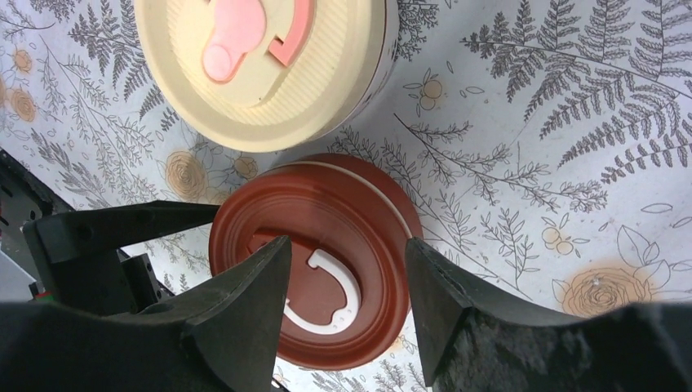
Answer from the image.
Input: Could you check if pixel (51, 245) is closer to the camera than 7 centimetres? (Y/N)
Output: N
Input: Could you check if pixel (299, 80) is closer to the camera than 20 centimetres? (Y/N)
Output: Y
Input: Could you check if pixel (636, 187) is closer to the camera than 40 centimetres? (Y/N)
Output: Y
